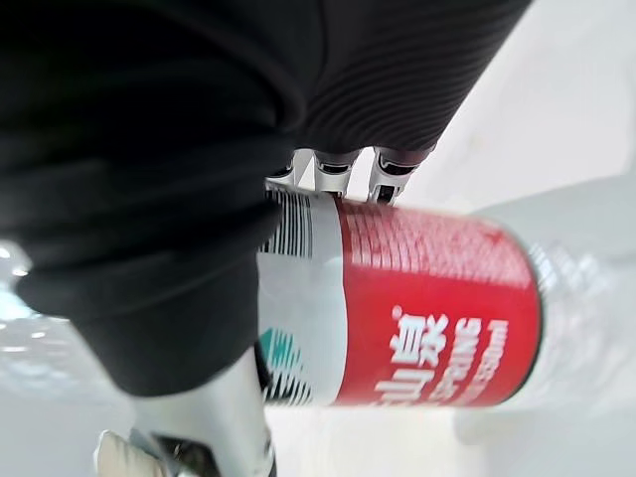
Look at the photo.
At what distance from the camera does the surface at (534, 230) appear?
14.3 cm
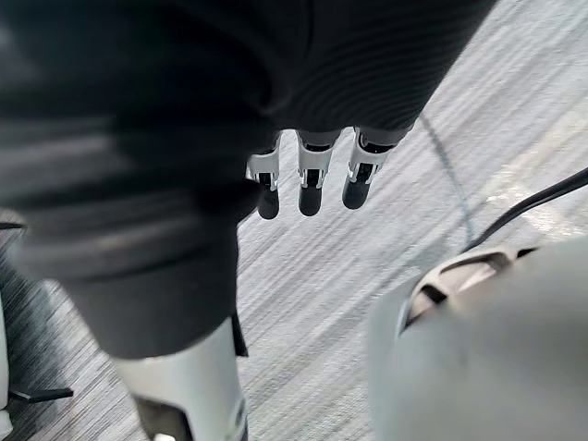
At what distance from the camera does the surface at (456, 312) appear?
18.9 cm
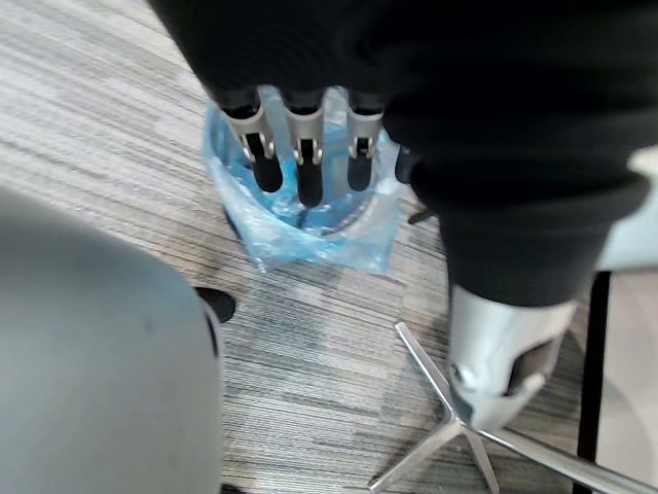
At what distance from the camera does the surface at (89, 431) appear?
8.6 cm
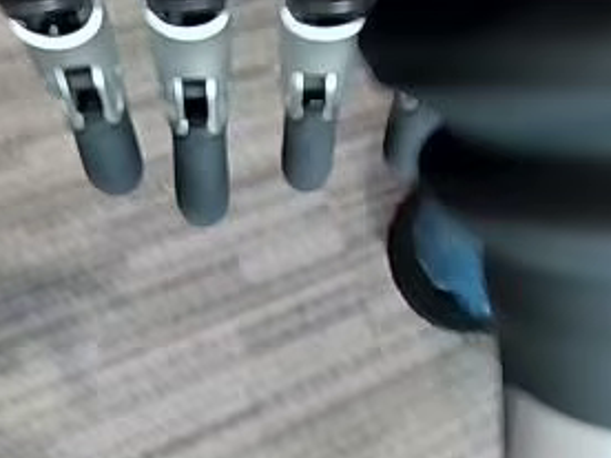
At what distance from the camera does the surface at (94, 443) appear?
53.1 cm
